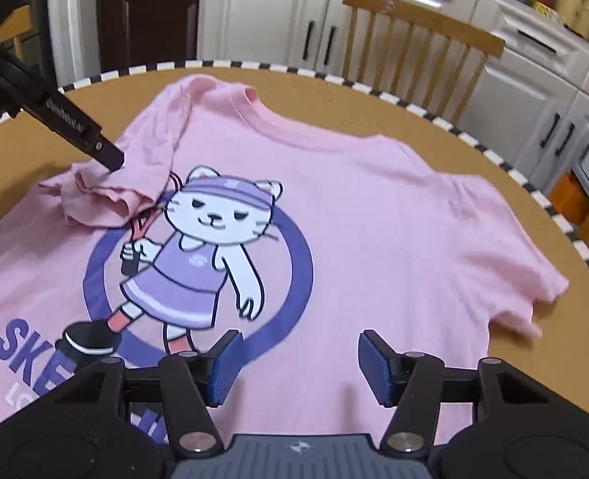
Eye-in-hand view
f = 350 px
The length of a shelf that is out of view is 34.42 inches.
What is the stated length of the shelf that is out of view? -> 34.42 inches
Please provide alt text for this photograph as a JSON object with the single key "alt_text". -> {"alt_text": "A pink garment with a cartoon cat print lies on a wooden table, with black gripper parts visible at the edges of the view."}
Say the depth of the spot at column 346, row 169. In cm, please. Leave out the unit. -> 31.9
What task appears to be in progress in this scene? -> A robot appears to be handling a garment on a table, possibly to fold it or spread it flat.
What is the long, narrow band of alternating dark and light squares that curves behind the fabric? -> It is a checkered trim along the edge of the table.
